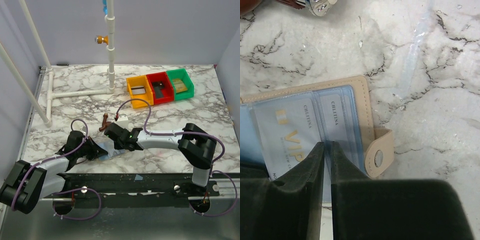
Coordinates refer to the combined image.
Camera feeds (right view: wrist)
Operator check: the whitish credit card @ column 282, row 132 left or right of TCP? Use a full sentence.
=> Relative to my fingers, the whitish credit card @ column 282, row 132 is on my left.
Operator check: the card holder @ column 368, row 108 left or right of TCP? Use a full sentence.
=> Relative to my fingers, the card holder @ column 368, row 108 is on my right.
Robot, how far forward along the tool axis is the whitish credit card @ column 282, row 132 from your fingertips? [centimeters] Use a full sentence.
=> In the gripper's forward direction, the gap from the tips to the whitish credit card @ column 282, row 132 measures 1.2 cm.
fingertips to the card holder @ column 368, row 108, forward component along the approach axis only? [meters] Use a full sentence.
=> Ignoring sideways offset, the card holder @ column 368, row 108 is ahead of the fingertips along the gripper's pointing direction by 0.020 m.
